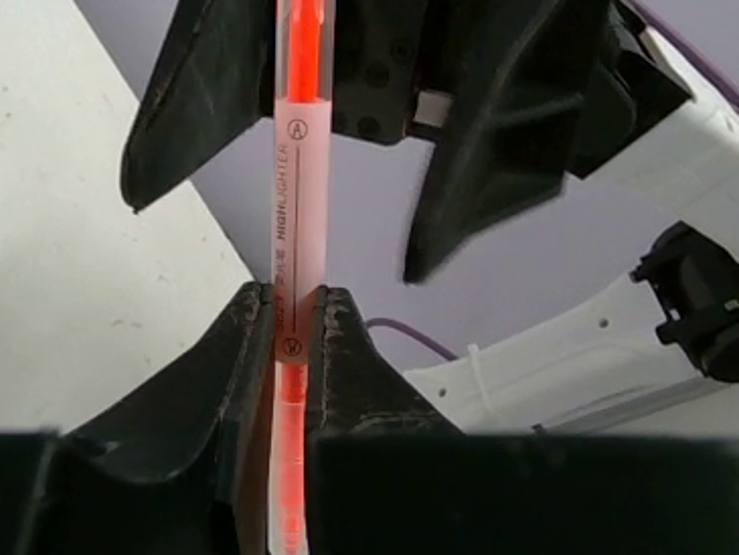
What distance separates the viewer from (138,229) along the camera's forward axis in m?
0.63

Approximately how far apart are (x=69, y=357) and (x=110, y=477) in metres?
0.48

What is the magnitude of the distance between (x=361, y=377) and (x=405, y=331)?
80.8 cm

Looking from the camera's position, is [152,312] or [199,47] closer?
[199,47]

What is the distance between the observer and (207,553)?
0.07 m

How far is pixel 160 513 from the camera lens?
4.8 centimetres

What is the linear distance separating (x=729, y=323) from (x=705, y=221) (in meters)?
0.09

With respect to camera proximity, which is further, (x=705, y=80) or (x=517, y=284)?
(x=517, y=284)

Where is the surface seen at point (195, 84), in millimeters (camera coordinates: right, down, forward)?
(-37, -41, 164)

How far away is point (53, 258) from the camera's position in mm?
512

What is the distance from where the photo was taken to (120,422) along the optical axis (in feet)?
0.27

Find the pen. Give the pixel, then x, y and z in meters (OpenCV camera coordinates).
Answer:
(294, 65), at (-0.013, -0.036, 0.133)

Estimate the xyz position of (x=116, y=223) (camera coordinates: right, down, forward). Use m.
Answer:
(-0.194, -0.041, 0.599)

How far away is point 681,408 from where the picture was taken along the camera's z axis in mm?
785

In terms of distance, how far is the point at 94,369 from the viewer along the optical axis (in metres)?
0.51

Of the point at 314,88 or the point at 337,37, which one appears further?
the point at 337,37

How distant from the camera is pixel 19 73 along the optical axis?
0.55 meters

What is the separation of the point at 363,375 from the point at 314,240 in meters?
0.05
